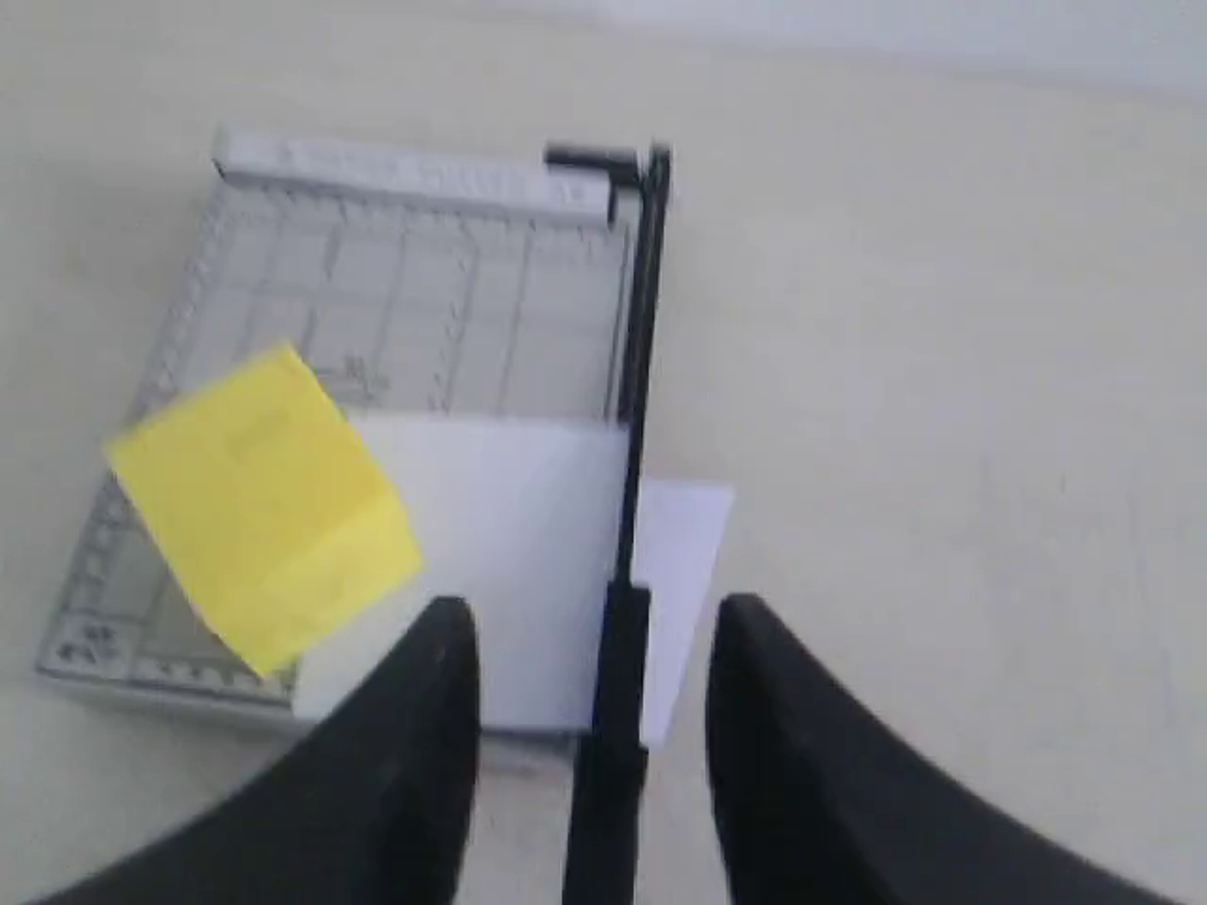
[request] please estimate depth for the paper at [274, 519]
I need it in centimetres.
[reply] approximately 26.2 cm
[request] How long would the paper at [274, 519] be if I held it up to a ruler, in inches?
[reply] approximately 3.4 in
